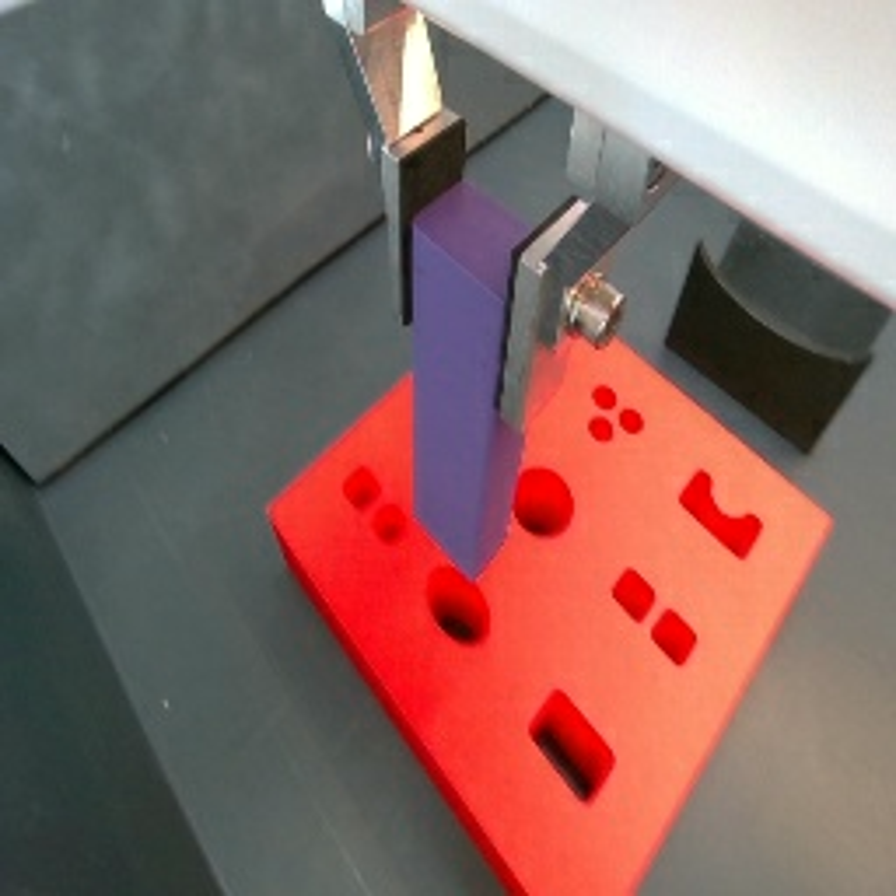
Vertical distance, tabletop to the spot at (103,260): 6.4 centimetres.
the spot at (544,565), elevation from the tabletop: 4.9 centimetres.
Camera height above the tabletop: 31.5 centimetres.
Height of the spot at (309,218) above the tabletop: 2.9 centimetres.
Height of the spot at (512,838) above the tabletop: 4.9 centimetres.
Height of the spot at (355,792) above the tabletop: 0.0 centimetres.
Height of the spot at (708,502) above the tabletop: 4.3 centimetres.
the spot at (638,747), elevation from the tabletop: 4.9 centimetres.
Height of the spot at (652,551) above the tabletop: 4.9 centimetres.
